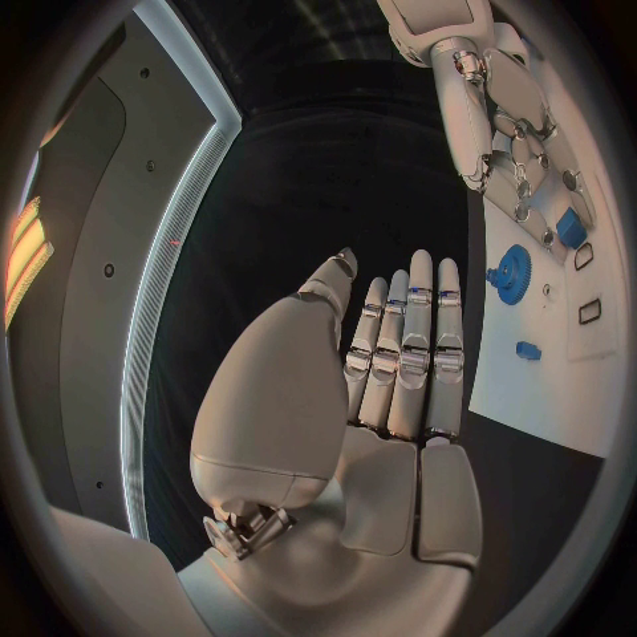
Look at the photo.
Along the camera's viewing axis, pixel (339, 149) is 72 centimeters out.
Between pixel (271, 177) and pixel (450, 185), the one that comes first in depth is pixel (450, 185).
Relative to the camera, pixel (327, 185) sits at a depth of 70 centimeters.
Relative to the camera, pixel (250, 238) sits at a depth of 78 centimeters.
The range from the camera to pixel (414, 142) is 62 centimeters.
